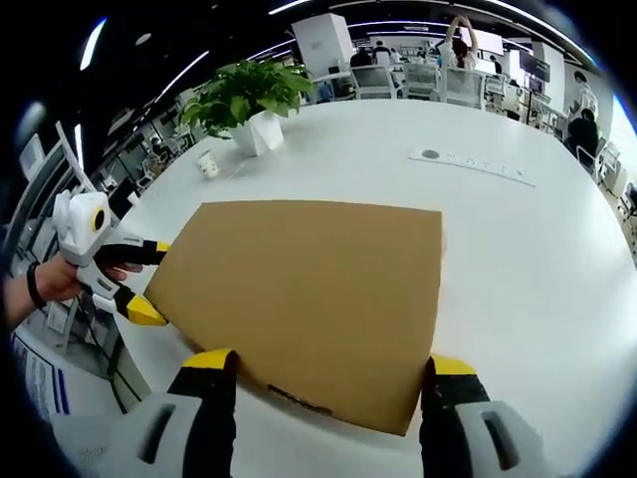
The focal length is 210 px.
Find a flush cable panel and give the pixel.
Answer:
(468, 164)

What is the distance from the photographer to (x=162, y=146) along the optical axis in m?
3.504

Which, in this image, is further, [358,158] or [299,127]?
[299,127]

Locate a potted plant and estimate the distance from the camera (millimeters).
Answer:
(249,100), 379 millimeters

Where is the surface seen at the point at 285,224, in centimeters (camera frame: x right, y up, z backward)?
(-3.4, 2.7, -16.7)

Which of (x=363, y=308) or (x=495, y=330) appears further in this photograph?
(x=495, y=330)

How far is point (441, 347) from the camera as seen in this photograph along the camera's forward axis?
0.165m

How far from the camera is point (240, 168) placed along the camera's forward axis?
0.524 meters

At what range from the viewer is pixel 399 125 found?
478 mm

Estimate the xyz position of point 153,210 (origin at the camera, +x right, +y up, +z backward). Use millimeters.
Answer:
(-684, 185, -601)

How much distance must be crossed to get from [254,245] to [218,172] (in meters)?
0.561

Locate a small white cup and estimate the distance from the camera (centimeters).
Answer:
[207, 164], 52.0 centimeters

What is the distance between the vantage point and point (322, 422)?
148mm

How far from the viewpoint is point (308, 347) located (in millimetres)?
104

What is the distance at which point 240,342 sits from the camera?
0.373 feet

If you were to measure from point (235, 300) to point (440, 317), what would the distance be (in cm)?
18.6

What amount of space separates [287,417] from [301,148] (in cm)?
55.7

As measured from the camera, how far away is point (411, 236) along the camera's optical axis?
0.428 ft

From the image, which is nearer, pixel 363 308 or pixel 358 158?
pixel 363 308

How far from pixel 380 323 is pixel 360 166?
0.343 metres
